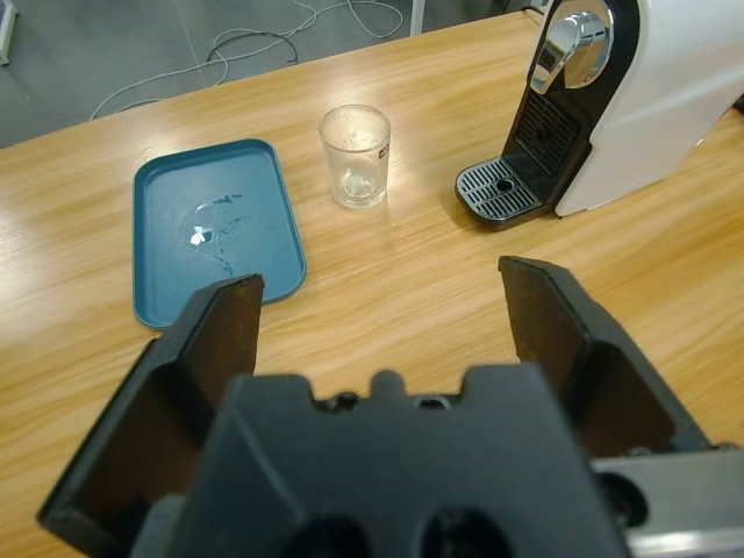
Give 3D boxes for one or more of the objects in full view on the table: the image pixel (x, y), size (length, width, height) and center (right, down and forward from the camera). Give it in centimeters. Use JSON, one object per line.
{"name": "clear glass cup", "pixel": [355, 138], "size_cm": [7.2, 6.8, 7.9], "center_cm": [-1.6, -13.0, 39.3]}

